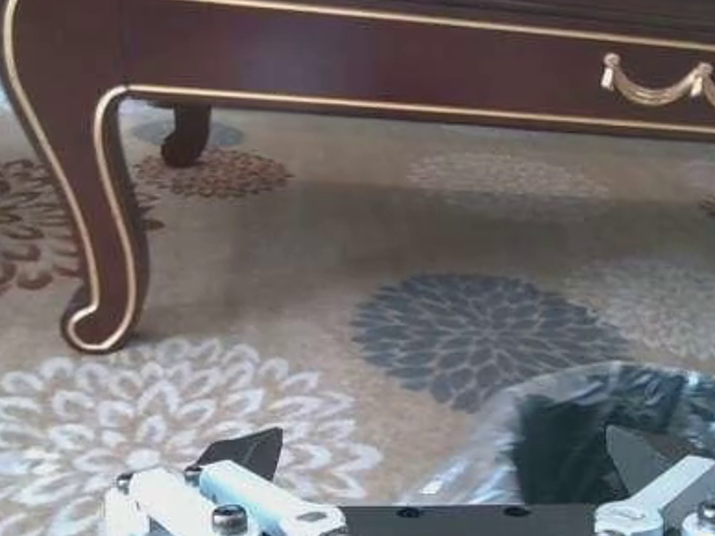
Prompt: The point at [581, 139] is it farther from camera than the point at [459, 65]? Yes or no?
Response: Yes.

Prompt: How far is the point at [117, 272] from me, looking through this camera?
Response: Its depth is about 84.0 centimetres.

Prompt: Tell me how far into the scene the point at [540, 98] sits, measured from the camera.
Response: Roughly 78.9 centimetres from the viewpoint.

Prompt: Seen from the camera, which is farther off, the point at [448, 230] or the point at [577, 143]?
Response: My answer is the point at [577, 143].

